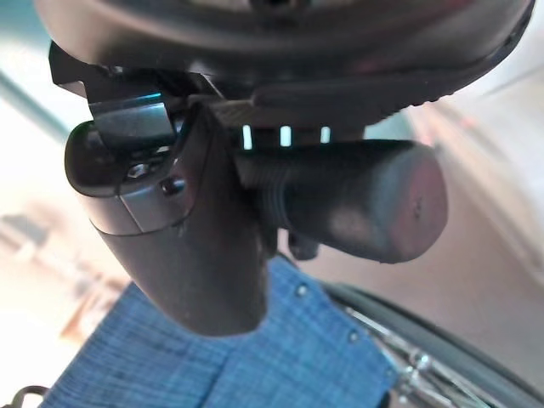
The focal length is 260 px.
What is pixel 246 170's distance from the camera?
0.083 meters

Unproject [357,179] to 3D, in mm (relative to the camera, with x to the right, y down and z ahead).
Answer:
(23, -9, 67)

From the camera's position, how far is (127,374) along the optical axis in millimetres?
128

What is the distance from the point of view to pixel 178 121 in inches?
2.46

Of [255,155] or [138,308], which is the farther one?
[138,308]

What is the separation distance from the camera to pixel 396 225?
0.233ft

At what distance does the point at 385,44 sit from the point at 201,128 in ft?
0.143

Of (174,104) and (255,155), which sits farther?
(255,155)

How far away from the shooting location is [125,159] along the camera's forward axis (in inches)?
2.44

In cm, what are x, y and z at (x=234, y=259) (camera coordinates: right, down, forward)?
(-1.2, 1.5, 8.0)

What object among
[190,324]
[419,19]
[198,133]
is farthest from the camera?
[190,324]

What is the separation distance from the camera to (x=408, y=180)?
70 mm

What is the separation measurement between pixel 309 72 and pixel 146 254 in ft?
0.195

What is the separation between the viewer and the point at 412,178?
7.0 centimetres

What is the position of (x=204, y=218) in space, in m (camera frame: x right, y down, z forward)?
(-0.018, 0.002, 0.069)

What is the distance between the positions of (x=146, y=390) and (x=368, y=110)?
16.4 cm

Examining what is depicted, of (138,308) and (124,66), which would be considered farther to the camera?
(138,308)

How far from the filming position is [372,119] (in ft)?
0.230

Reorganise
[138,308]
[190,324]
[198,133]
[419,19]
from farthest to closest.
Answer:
[138,308] → [190,324] → [198,133] → [419,19]

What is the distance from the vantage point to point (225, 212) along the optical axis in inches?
2.91

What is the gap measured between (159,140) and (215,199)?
0.020 metres

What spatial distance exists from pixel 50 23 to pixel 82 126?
0.024 metres

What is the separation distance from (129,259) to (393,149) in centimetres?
7.7
